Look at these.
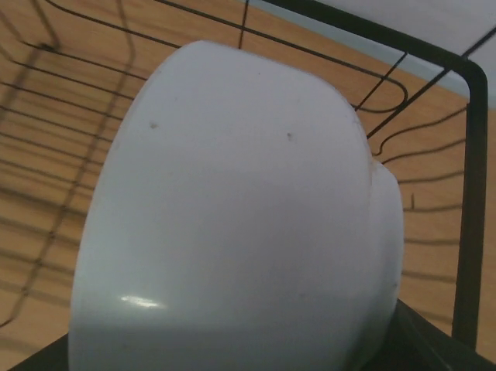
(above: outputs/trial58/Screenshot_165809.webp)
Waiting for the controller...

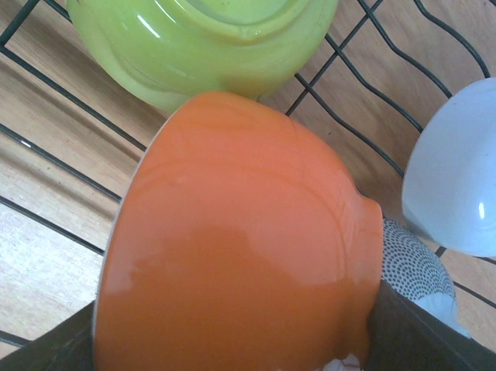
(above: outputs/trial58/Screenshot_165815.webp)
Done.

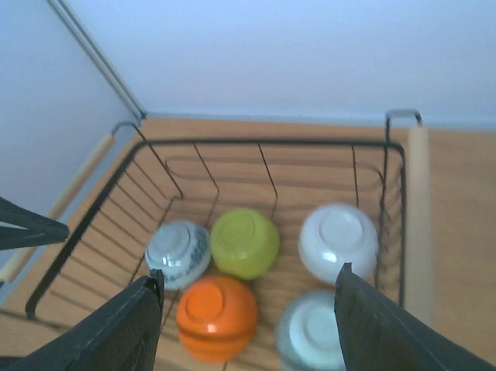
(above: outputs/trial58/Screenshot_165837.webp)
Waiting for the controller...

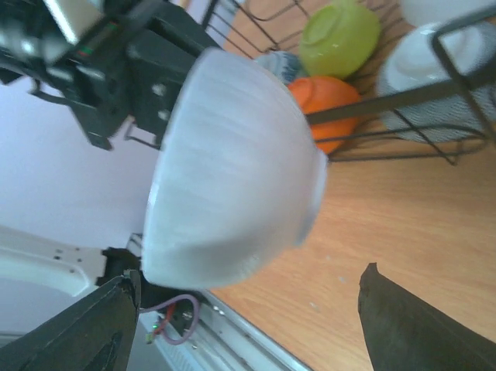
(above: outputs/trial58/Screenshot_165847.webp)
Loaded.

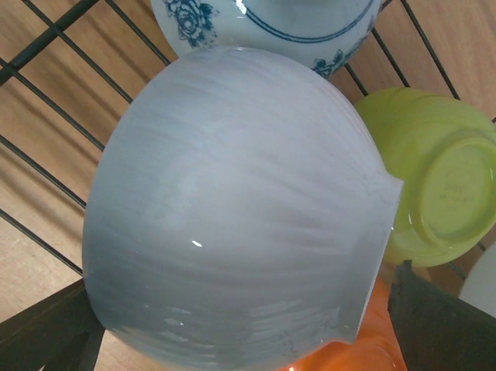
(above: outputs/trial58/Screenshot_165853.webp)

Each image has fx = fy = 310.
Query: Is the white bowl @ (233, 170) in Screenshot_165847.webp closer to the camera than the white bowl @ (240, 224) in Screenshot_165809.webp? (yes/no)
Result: No
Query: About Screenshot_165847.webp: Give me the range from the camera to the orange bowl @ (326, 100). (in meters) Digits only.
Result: 0.340
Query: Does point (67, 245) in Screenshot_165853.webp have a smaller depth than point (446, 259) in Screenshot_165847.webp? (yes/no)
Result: Yes
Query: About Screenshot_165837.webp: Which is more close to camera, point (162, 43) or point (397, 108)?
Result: point (397, 108)
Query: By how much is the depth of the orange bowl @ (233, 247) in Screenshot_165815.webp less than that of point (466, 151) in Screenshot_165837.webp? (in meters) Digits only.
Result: 0.418
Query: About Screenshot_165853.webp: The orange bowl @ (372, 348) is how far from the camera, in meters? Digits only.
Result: 0.138
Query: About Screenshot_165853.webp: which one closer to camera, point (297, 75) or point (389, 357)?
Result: point (297, 75)
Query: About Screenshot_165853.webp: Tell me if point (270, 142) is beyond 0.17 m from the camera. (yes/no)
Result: No
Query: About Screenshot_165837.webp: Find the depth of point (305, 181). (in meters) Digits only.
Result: 0.561
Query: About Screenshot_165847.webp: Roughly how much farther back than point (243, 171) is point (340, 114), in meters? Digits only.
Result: 0.096
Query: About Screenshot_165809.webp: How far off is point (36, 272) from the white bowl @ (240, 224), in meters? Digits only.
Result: 0.322
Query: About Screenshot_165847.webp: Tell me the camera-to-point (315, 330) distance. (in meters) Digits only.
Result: 0.323
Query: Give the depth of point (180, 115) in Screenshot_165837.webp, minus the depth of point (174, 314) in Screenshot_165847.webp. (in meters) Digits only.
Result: 0.348
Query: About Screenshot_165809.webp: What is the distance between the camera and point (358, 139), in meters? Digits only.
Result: 0.072
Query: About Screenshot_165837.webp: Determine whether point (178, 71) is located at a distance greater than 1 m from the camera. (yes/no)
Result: No
